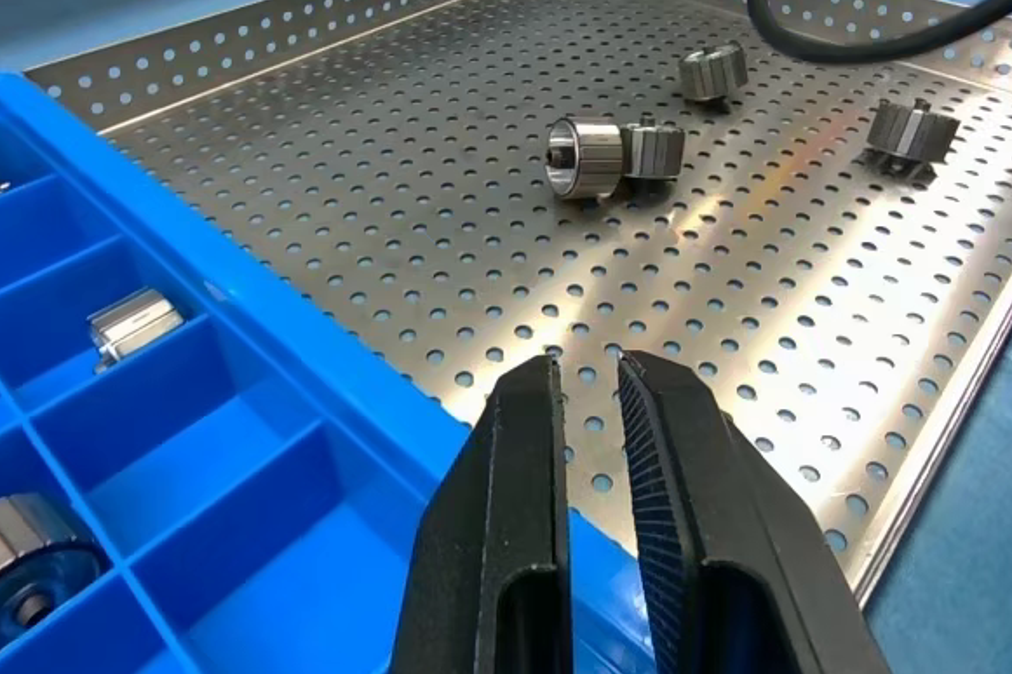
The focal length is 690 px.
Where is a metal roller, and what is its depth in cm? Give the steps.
Location: (711, 72)
Opposite edges: (681, 81), (744, 65)
Apparent size = √((744 − 681)² + (81 − 65)²) = 65 px
True size ≈ 3.2 cm
Distance = focal length × true size / apparent size = 690 × 3.2 / 65 = 34.0 cm
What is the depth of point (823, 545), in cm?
6.5
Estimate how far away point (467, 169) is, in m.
0.33
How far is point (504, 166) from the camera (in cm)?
32.9
